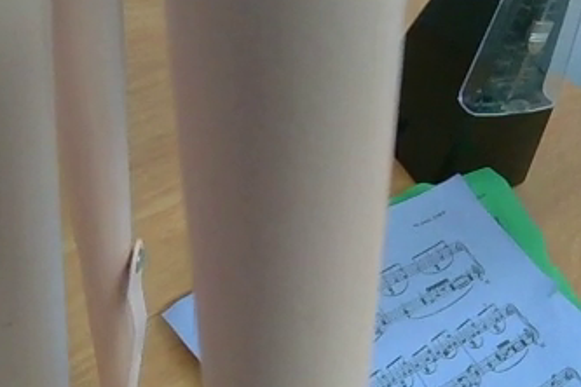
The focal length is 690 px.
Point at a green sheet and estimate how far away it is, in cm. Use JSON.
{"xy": [494, 192], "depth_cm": 42.8}
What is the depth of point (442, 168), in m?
0.45
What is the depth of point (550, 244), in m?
0.46
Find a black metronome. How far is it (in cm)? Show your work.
Location: (491, 39)
Edges: (430, 0), (572, 44)
Apparent size = √((572 − 430)² + (44 − 0)²) = 149 px
Physical size ≈ 9.4 cm
Distance = focal length × physical size / apparent size = 690 × 9.4 / 149 = 43.5 cm
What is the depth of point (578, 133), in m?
0.57
